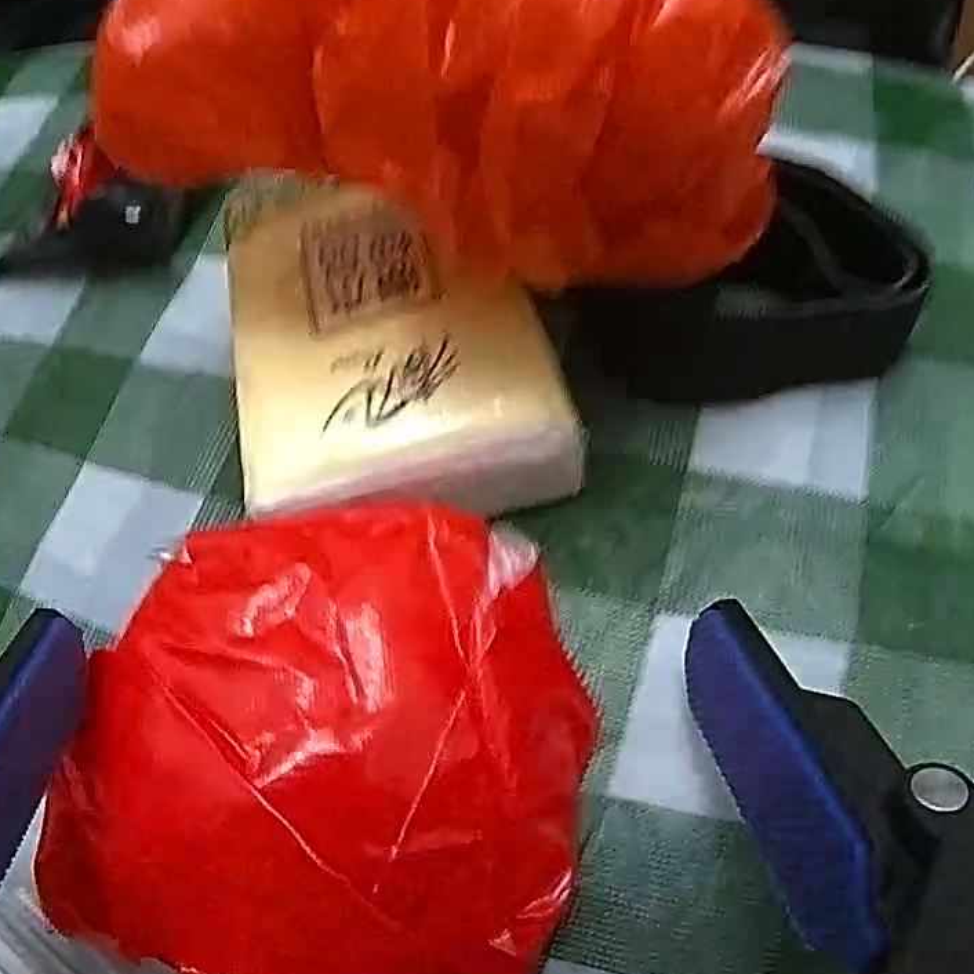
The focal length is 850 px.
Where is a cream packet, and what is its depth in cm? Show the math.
Location: (398, 362)
Opposite edges: (232, 346), (553, 346)
Size in pixels = 553 - 232 = 321 px
Actual size ≈ 5.5 cm
Depth = focal length * actual size / size in pixels = 850 * 5.5 / 321 = 14.6 cm
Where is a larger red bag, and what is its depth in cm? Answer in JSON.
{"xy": [454, 3], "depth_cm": 8.3}
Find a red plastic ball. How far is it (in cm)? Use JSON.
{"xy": [323, 818], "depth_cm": 9.7}
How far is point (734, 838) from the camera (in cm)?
10.5
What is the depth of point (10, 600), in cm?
15.7
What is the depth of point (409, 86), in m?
0.09
